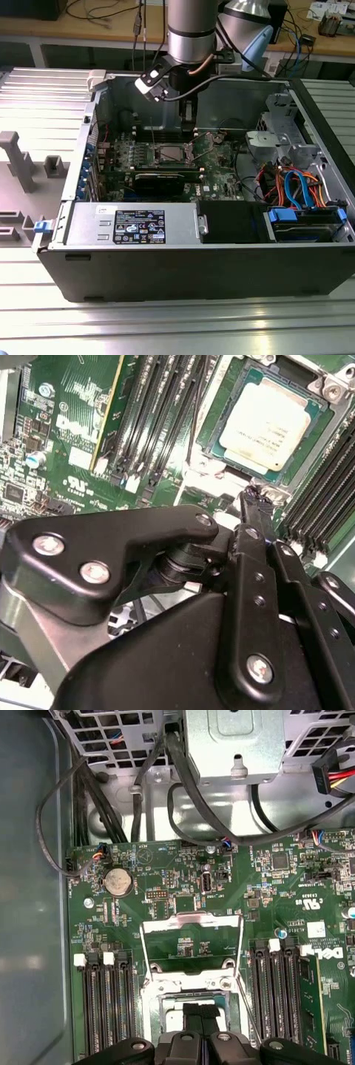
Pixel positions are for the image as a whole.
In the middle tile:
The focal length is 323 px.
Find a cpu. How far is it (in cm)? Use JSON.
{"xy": [264, 422], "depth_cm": 18.1}
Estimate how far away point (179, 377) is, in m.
0.175
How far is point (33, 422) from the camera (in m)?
0.190
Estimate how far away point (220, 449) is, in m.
0.193
